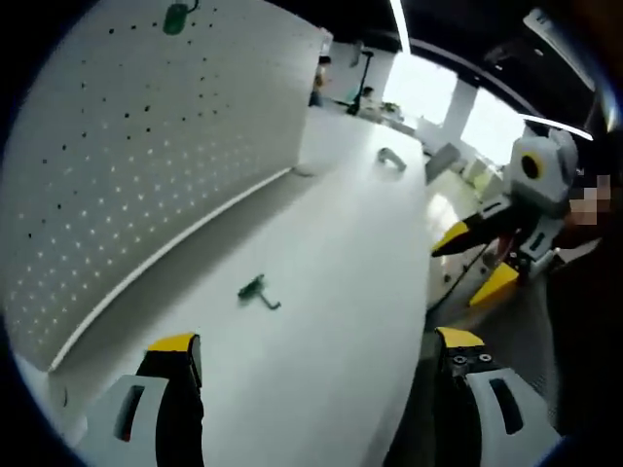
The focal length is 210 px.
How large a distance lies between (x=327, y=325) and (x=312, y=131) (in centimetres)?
85.4

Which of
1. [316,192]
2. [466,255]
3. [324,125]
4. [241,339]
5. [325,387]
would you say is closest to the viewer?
[325,387]

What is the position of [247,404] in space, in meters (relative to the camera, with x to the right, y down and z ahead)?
(-0.065, 0.162, 0.145)

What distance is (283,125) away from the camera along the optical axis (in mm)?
382

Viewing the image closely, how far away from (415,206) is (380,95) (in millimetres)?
5158

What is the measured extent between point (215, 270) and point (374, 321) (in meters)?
0.22

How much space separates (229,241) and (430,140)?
5.63 meters

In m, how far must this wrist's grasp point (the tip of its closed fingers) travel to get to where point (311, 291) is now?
0.14

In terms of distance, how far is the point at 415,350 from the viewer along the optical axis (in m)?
0.22

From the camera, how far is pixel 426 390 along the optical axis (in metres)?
0.18

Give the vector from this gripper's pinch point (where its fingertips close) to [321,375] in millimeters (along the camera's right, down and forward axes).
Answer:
(10, 94, 59)

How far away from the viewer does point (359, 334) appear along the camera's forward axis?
8.94 inches

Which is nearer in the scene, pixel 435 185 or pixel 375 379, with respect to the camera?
pixel 375 379

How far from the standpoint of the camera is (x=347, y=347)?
0.21 meters

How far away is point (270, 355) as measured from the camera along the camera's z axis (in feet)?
0.62

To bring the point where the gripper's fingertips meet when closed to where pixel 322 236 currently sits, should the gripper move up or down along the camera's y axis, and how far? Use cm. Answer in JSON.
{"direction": "up", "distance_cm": 5.2}

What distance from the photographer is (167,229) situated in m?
0.24

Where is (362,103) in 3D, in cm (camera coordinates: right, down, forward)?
(84.1, -234.1, 299.1)

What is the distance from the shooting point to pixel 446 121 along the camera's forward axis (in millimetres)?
3800

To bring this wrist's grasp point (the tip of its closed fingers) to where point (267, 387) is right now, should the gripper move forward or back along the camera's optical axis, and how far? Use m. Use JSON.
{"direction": "forward", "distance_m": 0.039}

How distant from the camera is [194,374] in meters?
0.07

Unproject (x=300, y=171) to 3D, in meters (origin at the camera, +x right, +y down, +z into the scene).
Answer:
(-0.036, -0.168, 0.505)

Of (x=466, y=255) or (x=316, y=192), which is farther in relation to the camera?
(x=466, y=255)

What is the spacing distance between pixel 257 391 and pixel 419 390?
191 millimetres

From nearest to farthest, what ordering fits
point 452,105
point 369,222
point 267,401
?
point 267,401
point 369,222
point 452,105

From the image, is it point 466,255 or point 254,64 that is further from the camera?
point 466,255

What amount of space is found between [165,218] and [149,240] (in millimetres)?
40
